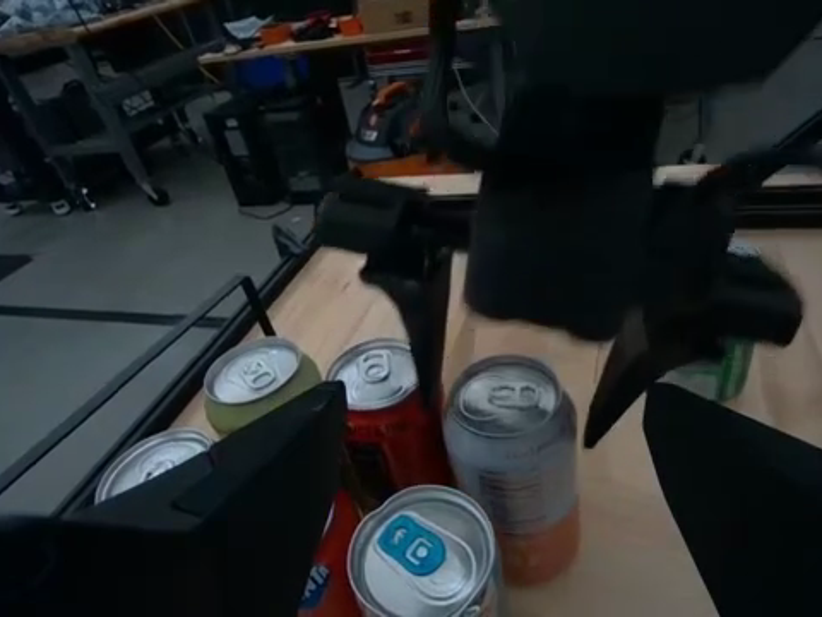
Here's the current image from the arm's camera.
If someone said the green can at column 262, row 374 is to the right of the red Zero can at column 396, row 448 in this photo, would they be wrong?
Yes
A person facing the same way as the camera: which side of the red Zero can at column 396, row 448 is the green can at column 262, row 374 on for them, right or left?
Left
